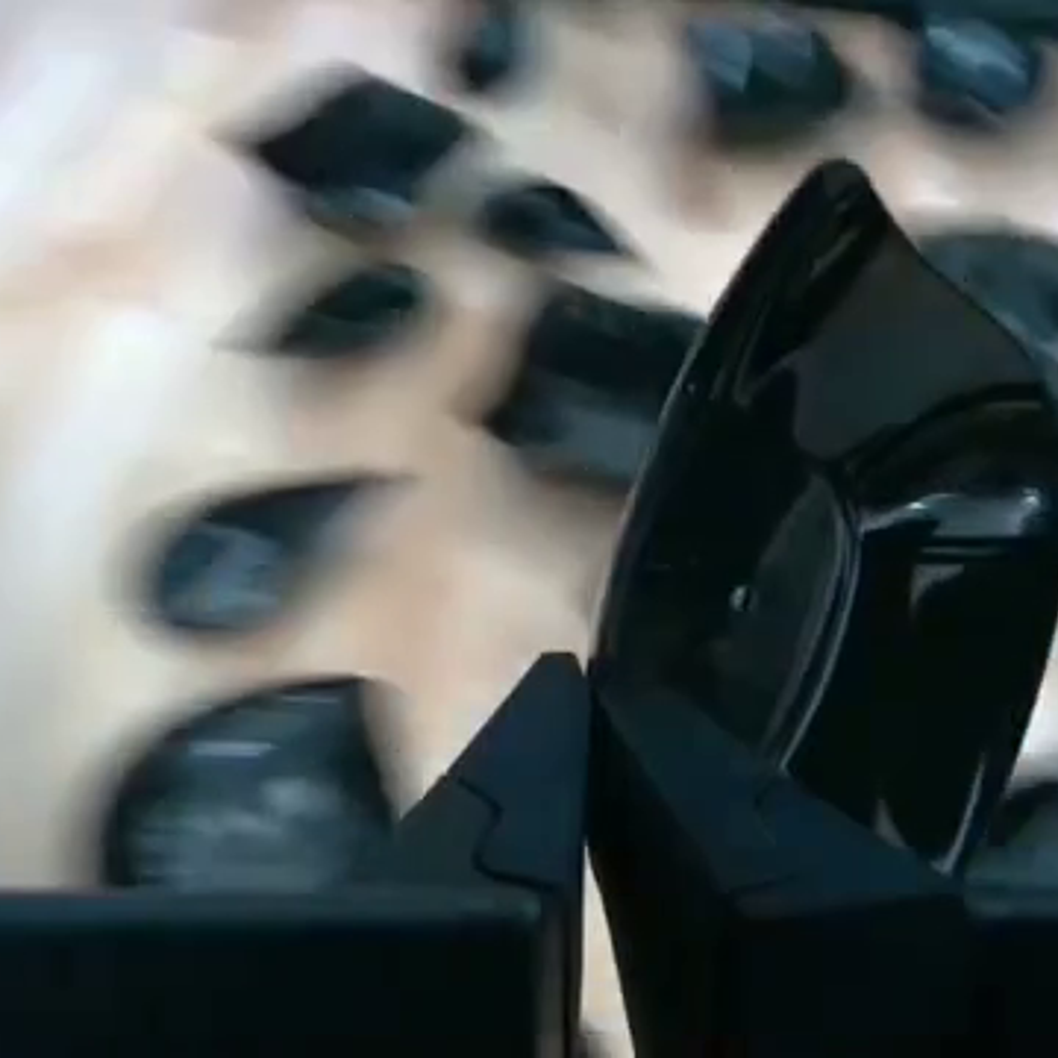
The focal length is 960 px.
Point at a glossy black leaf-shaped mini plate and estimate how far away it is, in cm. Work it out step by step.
Position in the image: (248, 809)
Opposite edges: (103, 813), (383, 774)
Apparent size = √((383 − 103)² + (813 − 774)²) = 283 px
True size ≈ 8.0 cm
Distance = focal length × true size / apparent size = 960 × 8.0 / 283 = 27.1 cm
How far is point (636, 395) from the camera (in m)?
0.387
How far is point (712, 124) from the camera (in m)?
0.500
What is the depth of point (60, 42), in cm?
51.3
